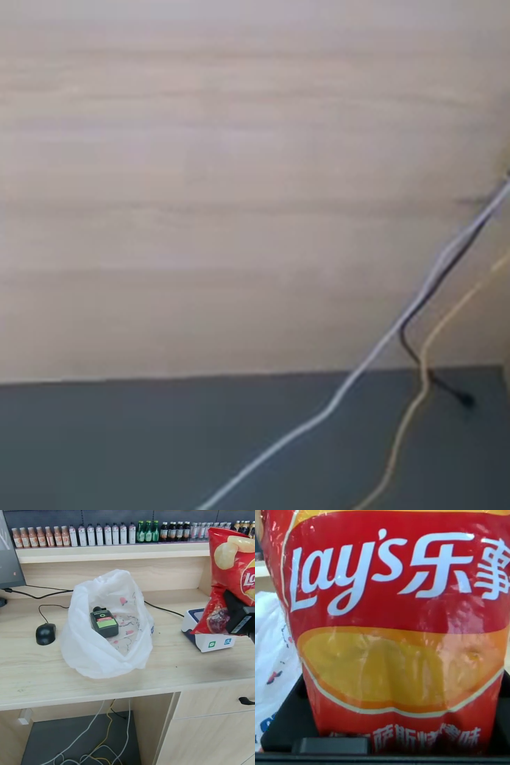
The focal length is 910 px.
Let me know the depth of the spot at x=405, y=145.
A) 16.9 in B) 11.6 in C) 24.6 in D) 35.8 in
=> D)
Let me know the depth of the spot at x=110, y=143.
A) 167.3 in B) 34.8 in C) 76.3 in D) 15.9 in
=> B)
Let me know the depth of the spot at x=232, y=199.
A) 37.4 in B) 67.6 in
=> A)
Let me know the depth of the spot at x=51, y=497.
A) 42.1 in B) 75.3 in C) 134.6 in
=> A)
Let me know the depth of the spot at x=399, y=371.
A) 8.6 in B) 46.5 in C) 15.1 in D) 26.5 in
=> B)
